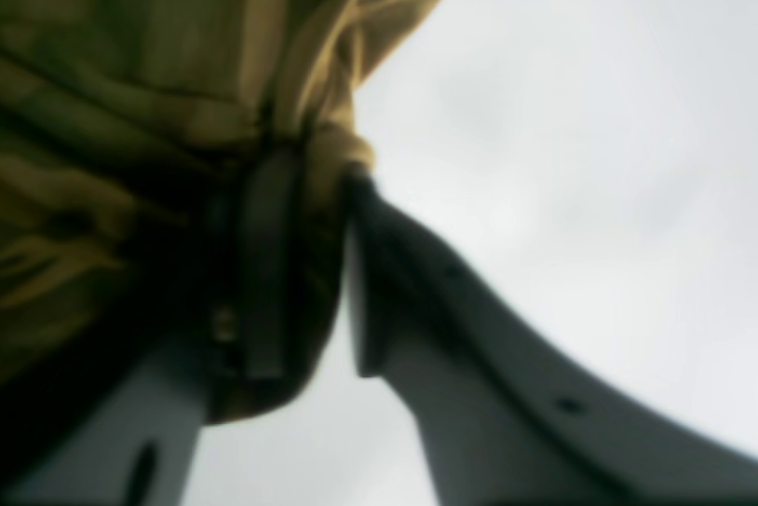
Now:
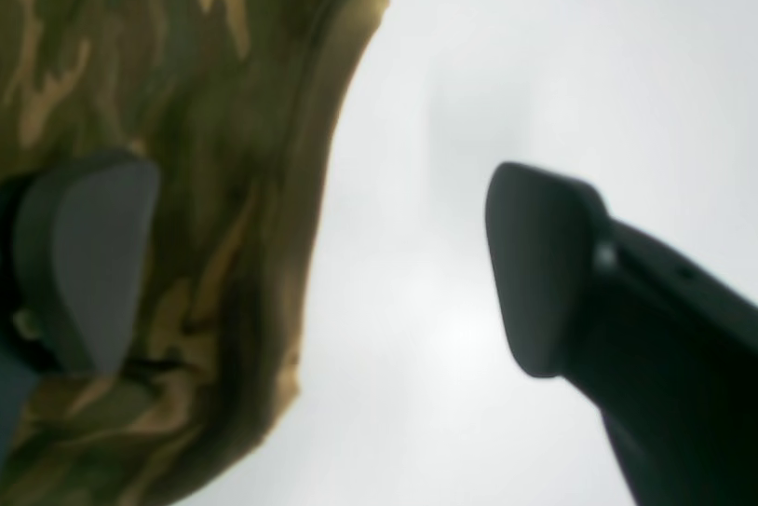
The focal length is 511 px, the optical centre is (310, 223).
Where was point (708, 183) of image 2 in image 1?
out of view
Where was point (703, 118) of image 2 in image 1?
out of view
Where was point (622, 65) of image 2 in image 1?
out of view
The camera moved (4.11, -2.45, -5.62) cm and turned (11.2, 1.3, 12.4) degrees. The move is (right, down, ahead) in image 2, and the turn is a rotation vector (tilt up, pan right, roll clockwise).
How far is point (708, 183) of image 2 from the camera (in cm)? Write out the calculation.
In image 1: out of view, so can't triangulate
Depth ≈ 25.9 cm
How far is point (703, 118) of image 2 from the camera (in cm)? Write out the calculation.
In image 1: out of view, so can't triangulate
Depth ≈ 25.7 cm
